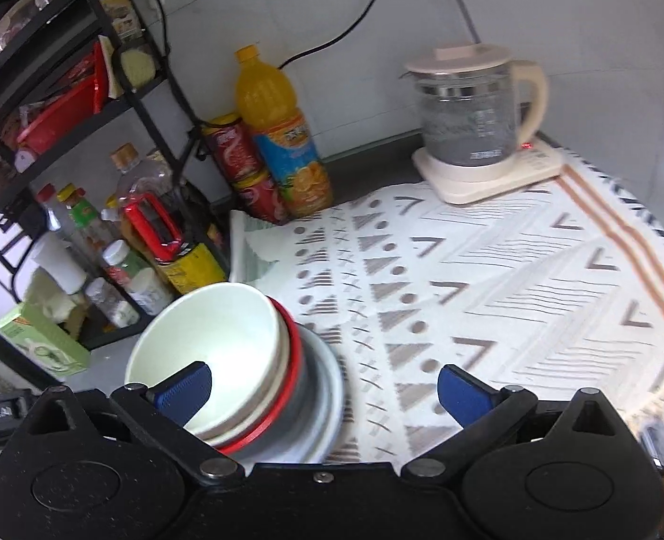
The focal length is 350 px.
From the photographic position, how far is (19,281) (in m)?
0.522

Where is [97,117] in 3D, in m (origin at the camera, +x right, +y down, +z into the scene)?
(-0.260, -0.173, 0.302)

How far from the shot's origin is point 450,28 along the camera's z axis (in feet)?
1.473

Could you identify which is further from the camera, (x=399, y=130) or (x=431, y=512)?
(x=399, y=130)

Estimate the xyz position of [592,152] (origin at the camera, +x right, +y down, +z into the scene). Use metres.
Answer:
(0.626, -0.285, 0.640)

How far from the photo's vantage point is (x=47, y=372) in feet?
1.564

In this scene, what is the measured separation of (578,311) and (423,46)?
44.7 cm

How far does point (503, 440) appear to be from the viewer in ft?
0.216

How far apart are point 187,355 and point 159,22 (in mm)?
455

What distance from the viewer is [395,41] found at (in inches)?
18.20

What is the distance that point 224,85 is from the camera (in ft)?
1.537

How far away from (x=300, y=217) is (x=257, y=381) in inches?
14.40

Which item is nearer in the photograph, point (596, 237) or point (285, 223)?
point (596, 237)

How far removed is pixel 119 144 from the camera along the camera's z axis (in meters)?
0.489

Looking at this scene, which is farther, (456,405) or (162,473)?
(456,405)

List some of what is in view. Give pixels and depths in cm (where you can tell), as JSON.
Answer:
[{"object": "glass kettle", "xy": [475, 115]}, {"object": "green bowl", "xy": [219, 338], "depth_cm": 32.5}, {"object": "patterned mat", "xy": [503, 300], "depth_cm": 34.6}, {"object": "orange juice bottle", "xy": [283, 134], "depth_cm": 45.5}, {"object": "plate", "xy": [328, 395], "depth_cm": 29.5}]

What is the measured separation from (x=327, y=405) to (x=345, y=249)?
24.1cm

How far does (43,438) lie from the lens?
48 millimetres
